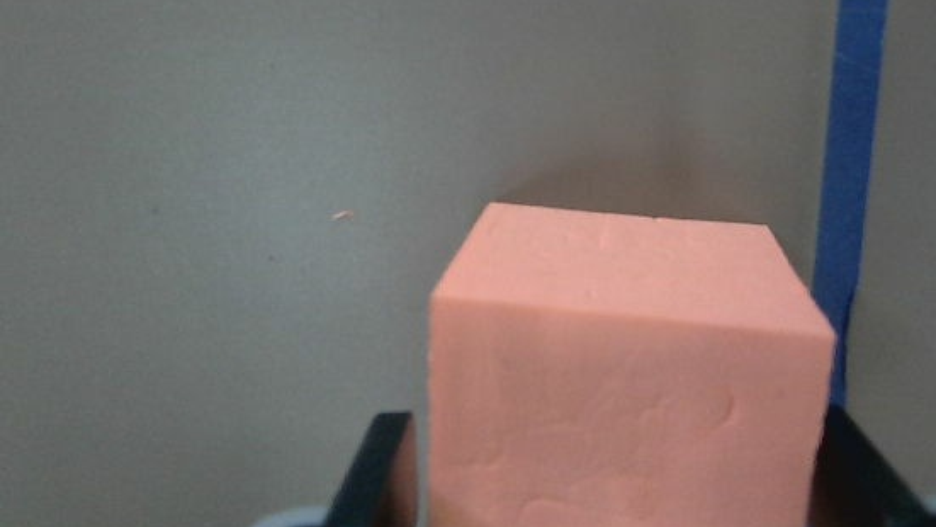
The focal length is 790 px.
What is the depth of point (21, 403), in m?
0.195
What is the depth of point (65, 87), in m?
0.177
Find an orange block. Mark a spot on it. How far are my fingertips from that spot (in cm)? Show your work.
Where the fingertips would meet: pixel (606, 441), depth ≈ 16.0 cm
Orange block: pixel (632, 366), depth ≈ 11.6 cm
Ahead = object depth - fingertip depth = 11.6 - 16.0 = -4.4 cm
Right of the fingertips ≈ 0.1 cm
Down from the fingertips ≈ -2.7 cm
Total distance = sqrt(ahead^2 + right^2 + down^2) = sqrt((-4.4)^2 + 0.1^2 + (-2.7)^2) = 5.2 cm
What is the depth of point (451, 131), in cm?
17.3
